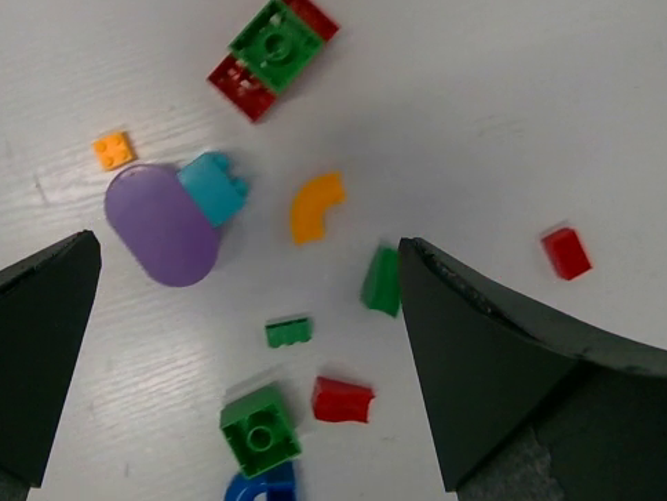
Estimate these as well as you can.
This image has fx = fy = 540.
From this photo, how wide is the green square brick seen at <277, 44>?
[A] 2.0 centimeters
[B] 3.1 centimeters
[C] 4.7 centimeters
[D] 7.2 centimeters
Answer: [B] 3.1 centimeters
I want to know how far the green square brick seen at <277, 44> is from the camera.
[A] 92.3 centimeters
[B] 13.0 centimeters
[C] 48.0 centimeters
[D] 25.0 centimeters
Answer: [D] 25.0 centimeters
